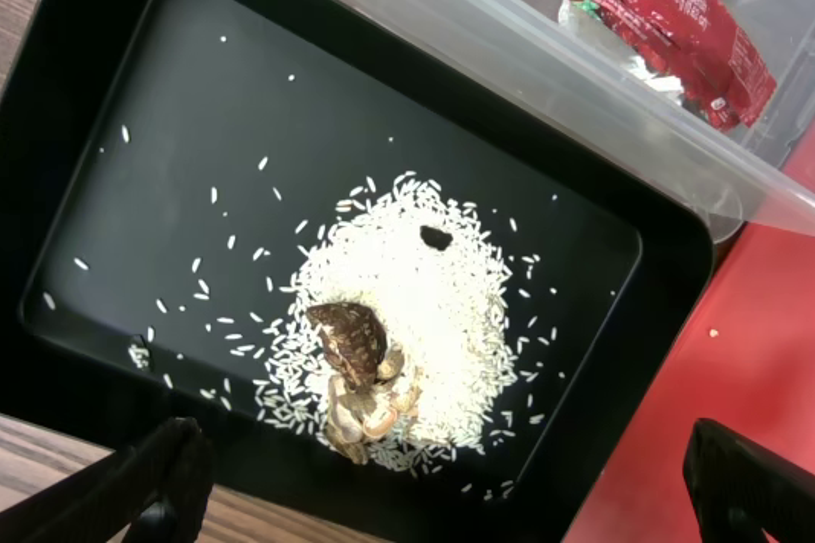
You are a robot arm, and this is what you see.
### do i go right to grab the black tray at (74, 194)? Format: JSON
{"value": false}

### Using the camera on my hand, how far up or down is the black tray from where I point? Answer in cm. Format: JSON Positive means up.
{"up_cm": 1}

### How deep is the black tray relative to the fingertips, in the gripper's pointing direction? Answer in cm. Format: JSON
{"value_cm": 12}

